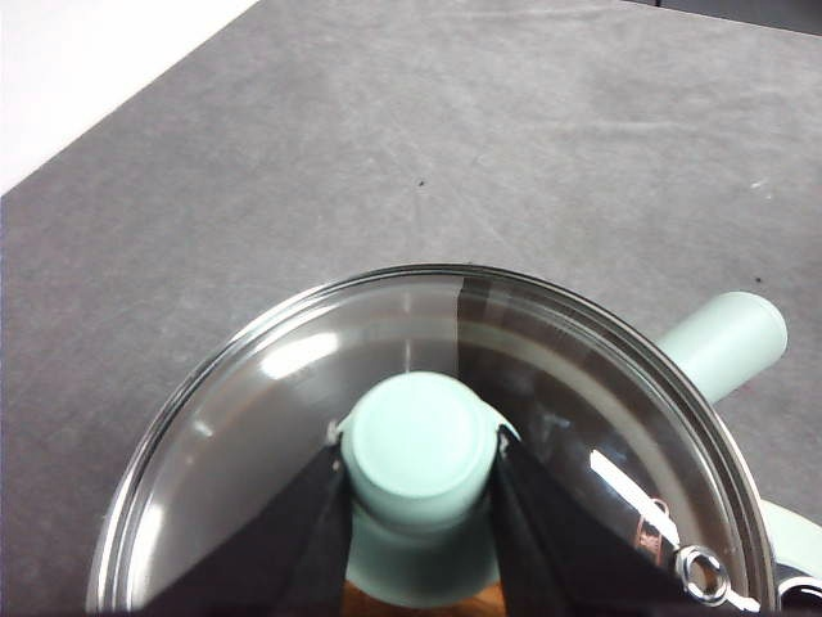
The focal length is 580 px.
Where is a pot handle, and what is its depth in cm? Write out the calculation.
Location: (735, 337)
Edges: (702, 306), (753, 375)
Apparent span = √((753 - 702)² + (375 - 306)²) = 86 px
True span ≈ 3.1 cm
Depth = focal length × true span / apparent span = 580 × 3.1 / 86 = 20.9 cm
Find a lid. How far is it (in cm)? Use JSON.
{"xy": [620, 429], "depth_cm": 15.9}
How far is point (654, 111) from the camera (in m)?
0.51
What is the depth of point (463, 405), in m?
0.11
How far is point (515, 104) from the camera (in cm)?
52.3
